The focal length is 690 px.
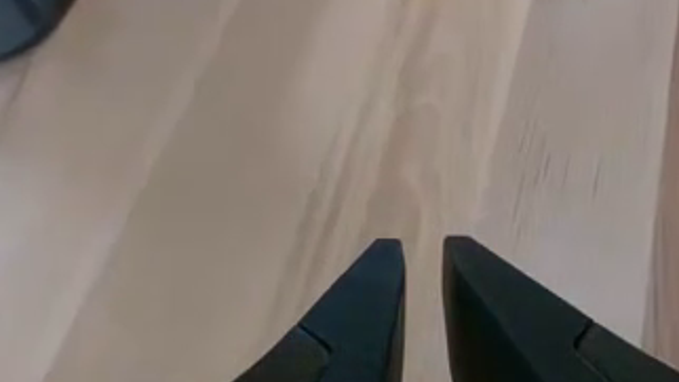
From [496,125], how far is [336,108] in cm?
4.6

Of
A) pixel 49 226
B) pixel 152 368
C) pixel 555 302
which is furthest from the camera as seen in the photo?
pixel 49 226

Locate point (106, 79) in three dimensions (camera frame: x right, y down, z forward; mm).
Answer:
(-72, -35, 212)

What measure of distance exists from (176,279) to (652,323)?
0.118m

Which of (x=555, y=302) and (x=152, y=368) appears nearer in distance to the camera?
(x=555, y=302)

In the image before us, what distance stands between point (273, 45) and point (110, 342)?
0.321ft

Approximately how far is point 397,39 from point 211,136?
0.063 m

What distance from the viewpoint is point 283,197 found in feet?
0.612

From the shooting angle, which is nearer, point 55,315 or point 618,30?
point 55,315

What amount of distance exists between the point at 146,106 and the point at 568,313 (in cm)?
15.7

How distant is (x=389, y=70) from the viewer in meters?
0.202

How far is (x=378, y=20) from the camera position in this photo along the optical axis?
212mm

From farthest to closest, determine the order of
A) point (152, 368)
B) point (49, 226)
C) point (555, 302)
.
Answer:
point (49, 226) → point (152, 368) → point (555, 302)

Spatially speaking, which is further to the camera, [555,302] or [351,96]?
[351,96]

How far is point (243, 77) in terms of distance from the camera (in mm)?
207

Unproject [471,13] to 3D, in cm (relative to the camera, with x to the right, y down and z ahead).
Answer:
(4.1, -5.5, 20.9)

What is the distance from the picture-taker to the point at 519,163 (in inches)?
7.23

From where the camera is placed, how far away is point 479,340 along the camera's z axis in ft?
0.277

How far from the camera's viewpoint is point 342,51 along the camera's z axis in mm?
207

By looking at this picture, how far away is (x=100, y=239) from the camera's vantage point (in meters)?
0.186

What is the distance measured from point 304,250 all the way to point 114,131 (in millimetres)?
70

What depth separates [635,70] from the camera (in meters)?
0.193

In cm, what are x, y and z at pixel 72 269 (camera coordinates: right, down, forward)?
(-7.0, 2.0, 18.3)
